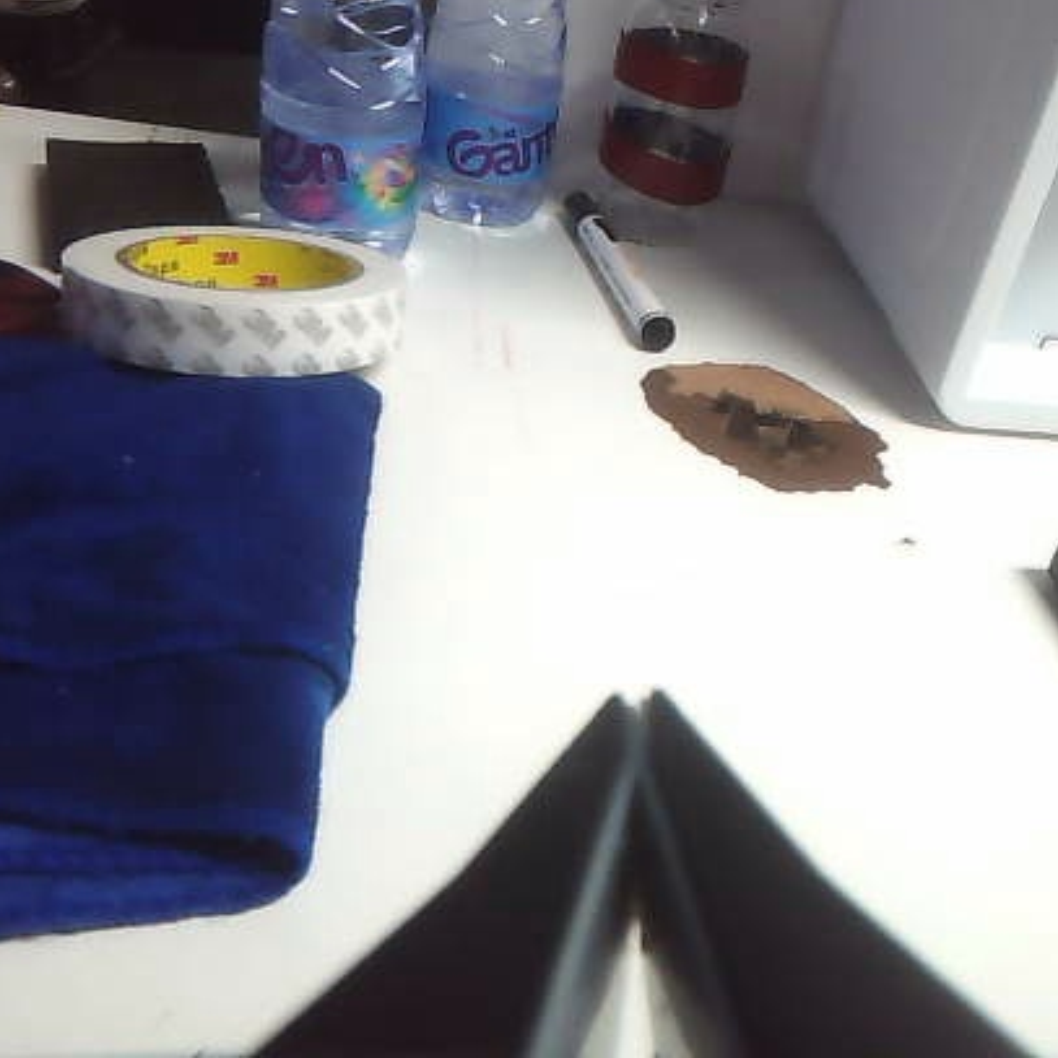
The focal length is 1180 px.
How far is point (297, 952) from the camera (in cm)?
24.9
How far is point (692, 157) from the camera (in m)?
0.575
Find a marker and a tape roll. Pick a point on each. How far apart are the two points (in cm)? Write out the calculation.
Marker: at (640, 305), depth: about 50.4 cm
Tape roll: at (235, 302), depth: about 38.5 cm
Difference across the image: about 13.3 cm
Depth difference = 50.4 - 38.5 = 11.9 cm
Straight-line distance = sqrt(difference across the image^2 + depth difference^2) = sqrt(13.3^2 + 11.9^2) = 17.8 cm
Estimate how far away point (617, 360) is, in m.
0.486
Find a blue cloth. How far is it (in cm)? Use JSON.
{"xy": [74, 565], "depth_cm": 28.7}
